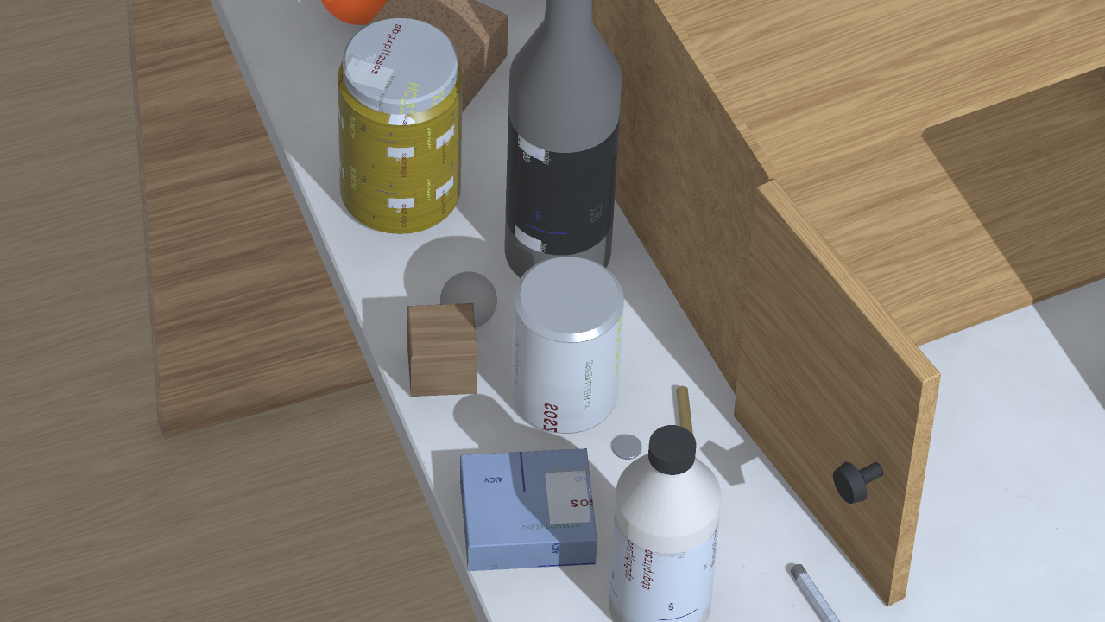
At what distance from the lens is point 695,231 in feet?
9.67

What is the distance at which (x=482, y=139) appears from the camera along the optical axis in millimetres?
3120

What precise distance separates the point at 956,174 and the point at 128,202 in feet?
4.14

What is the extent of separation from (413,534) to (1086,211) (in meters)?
1.02

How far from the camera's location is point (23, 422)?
398.8cm

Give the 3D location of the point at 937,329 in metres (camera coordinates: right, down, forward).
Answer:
(0.269, 0.013, 3.015)

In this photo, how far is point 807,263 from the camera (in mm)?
2755

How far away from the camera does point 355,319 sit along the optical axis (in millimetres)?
3024

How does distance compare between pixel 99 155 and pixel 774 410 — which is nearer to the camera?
pixel 774 410

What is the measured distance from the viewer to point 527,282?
289.8 cm

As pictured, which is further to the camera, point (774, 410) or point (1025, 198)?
point (1025, 198)

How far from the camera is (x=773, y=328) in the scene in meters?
2.85

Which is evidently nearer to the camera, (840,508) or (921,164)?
(840,508)

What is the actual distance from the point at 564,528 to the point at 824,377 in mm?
208

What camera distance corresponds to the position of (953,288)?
303.8 cm

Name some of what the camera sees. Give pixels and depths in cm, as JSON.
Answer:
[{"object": "ball", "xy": [471, 293], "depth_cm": 298.3}, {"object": "jar", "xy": [400, 126], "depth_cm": 296.4}]

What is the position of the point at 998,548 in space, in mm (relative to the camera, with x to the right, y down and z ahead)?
(301, 160, 2908)

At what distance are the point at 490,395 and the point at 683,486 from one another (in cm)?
27.1
